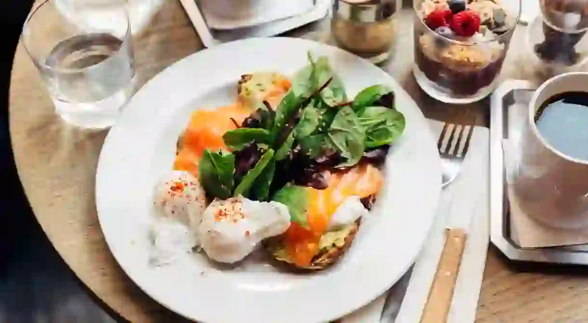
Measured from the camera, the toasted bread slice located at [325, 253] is 73.8 cm away.
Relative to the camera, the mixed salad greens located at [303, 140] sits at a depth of 77.7 cm.
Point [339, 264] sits 74.4 cm from the camera.
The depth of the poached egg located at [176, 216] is 75.5 cm.
